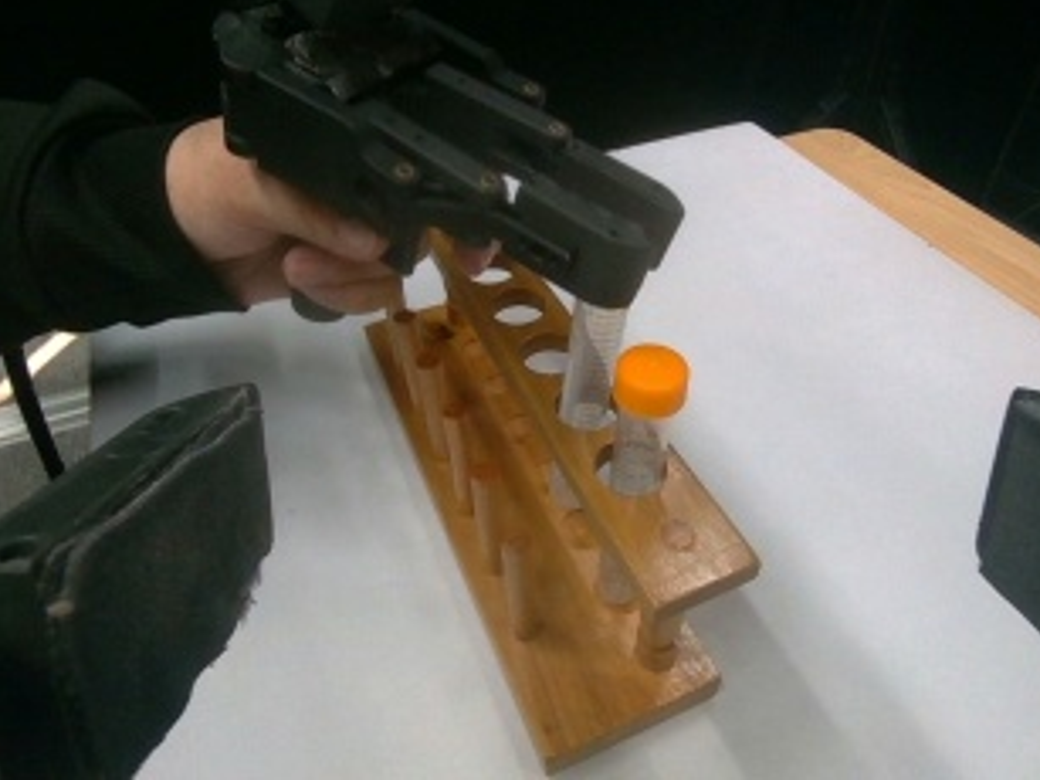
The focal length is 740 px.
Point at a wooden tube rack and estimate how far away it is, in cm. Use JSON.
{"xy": [604, 666], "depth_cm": 25.8}
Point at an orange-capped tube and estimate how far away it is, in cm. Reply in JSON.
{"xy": [652, 374], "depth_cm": 20.6}
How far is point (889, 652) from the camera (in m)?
0.276
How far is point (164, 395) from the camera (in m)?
0.381
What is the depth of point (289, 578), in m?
0.302
